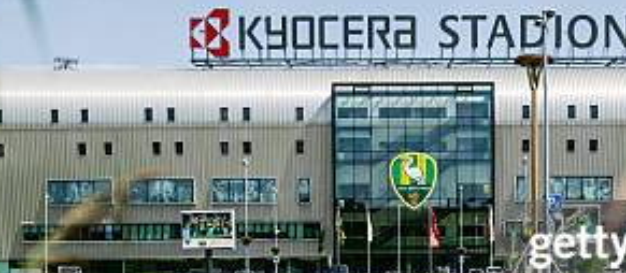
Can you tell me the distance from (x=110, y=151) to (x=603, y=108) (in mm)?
27998

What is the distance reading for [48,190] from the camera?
75.3m

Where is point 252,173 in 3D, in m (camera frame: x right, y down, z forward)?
(-3.39, 2.07, 74.71)

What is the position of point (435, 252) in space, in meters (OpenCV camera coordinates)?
(6.84, 6.49, 73.16)

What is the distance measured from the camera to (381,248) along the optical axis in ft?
241

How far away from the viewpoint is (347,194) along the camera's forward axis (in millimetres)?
74383

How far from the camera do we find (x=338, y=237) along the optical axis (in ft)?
243

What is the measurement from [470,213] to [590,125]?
27.6 feet

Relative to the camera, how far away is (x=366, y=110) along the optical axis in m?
74.2

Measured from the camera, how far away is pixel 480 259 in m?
73.4

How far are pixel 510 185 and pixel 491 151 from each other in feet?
7.39

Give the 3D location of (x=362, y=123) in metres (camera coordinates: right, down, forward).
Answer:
(2.79, -0.73, 74.19)

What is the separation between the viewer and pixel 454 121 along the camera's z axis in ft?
241

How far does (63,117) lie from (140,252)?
8969mm

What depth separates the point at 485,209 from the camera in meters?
73.4

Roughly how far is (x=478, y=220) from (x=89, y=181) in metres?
22.1

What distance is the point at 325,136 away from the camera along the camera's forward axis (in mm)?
75096

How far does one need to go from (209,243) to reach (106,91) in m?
11.8
